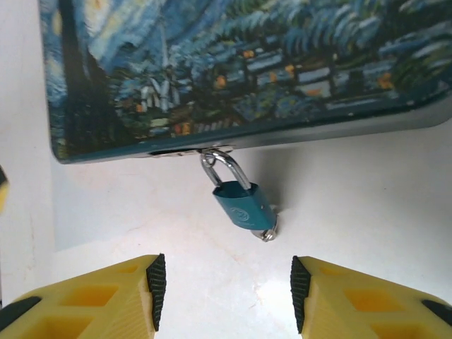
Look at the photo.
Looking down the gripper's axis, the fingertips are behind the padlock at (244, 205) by 0.038 metres.
